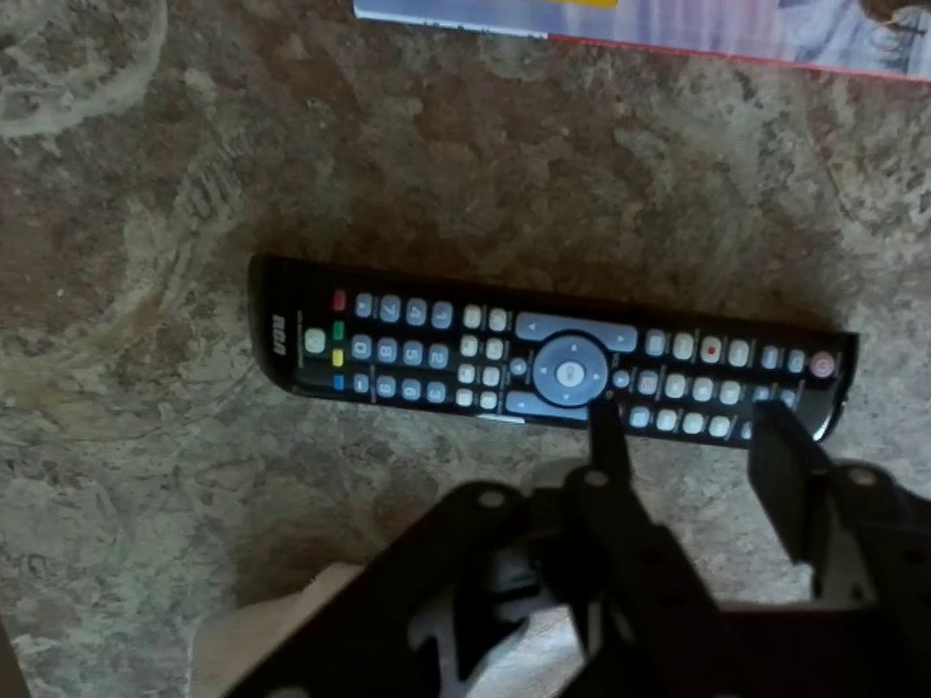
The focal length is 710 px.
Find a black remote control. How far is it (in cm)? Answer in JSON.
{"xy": [479, 335], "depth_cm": 23.3}
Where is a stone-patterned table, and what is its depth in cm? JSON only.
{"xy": [440, 174], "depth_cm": 23.8}
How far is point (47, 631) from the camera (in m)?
0.32
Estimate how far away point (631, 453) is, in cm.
28.1
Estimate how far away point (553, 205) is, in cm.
24.3
